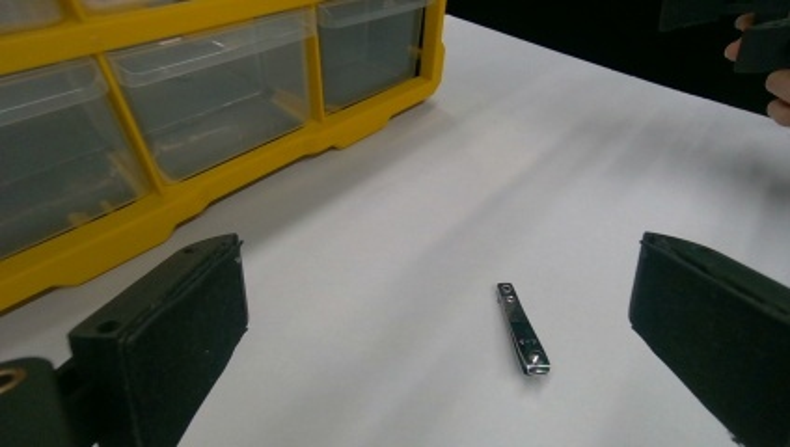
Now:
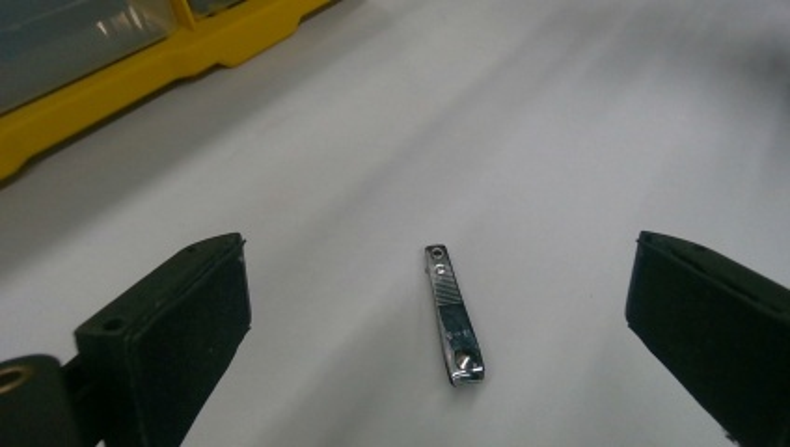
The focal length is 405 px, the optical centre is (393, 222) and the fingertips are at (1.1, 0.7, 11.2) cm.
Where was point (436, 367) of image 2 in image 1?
[512, 365]
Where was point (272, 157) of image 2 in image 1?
[376, 215]
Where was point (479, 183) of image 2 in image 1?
[532, 243]
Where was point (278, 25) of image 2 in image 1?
[376, 121]
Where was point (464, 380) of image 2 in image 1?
[535, 371]
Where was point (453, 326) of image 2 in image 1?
[523, 336]
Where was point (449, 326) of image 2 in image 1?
[520, 335]
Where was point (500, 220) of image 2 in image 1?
[550, 270]
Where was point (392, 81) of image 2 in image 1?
[460, 166]
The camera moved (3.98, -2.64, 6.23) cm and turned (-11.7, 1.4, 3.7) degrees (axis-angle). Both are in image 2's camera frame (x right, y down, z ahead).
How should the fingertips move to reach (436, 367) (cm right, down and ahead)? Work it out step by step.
In image 1: (512, 365)
Lens distortion: small
Without the rotation = (512, 365) rotated by (11.7, -1.4, -3.7) degrees = (502, 269)
Shift in y = 269 - 367 = -98 px
Pixels from centre = 269 - 222 = 47 px
Depth = (focal length * move down - pixels from centre * move ahead) / shift = (405 * (-2.64) - 47 * 6.23) / (-98) = (-1069.2 - 292.81) / (-98) = -1362.01 / (-98) = 13.9 cm
Right of the camera = (x - centre x) * depth / focal length = (436 - 393) * 13.9 / 405 = 1.5 cm
Down from the camera = (y - centre y) * depth / focal length = (367 - 222) * 13.9 / 405 = 5.0 cm
Offset = (right, down, depth) - fingertips = (1.5, 5.0, 13.9) - (1.1, 0.7, 11.2) = (0.4, 4.3, 2.7) cm
Is that point where the fingertips would close? no
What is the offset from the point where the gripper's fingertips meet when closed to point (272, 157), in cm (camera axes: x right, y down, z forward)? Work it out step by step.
In image 1: (376, 215)
Lens distortion: small
Without the rotation = (376, 215) rotated by (11.7, -1.4, -3.7) degrees = (362, 132)
Shift in x = 362 - 272 = 90 px
Pixels from centre = 362 - 393 = -31 px
Depth = (focal length * move right - pixels from centre * move ahead) / shift = (405 * 3.98 - (-31) * 6.23) / 90 = (1611.9 - (-193.13)) / 90 = 1805.03 / 90 = 20.1 cm
Right of the camera = (x - centre x) * depth / focal length = (272 - 393) * 20.1 / 405 = -6.0 cm
Down from the camera = (y - centre y) * depth / focal length = (157 - 222) * 20.1 / 405 = -3.2 cm
Offset = (right, down, depth) - fingertips = (-6.0, -3.2, 20.1) - (1.1, 0.7, 11.2) = (-7.1, -3.9, 8.9) cm
Is that point where the fingertips would close? no
